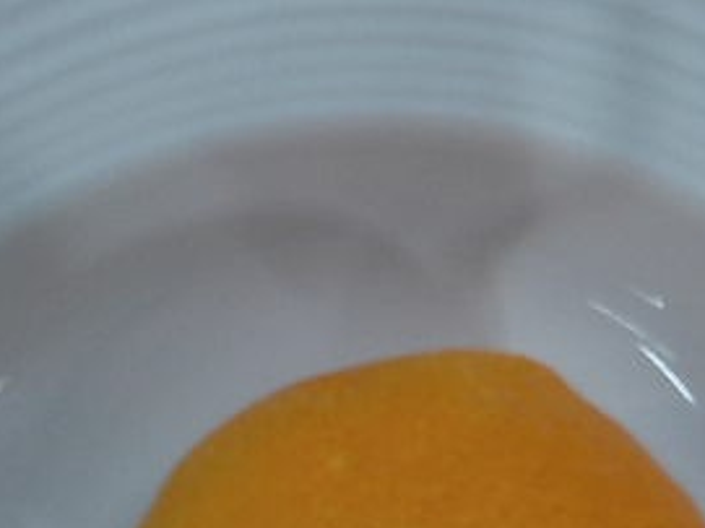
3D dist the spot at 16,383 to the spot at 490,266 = 64 mm
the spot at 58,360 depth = 158 mm
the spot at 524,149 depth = 148 mm
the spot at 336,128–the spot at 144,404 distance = 46 mm
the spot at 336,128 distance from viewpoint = 146 mm
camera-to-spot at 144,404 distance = 161 mm
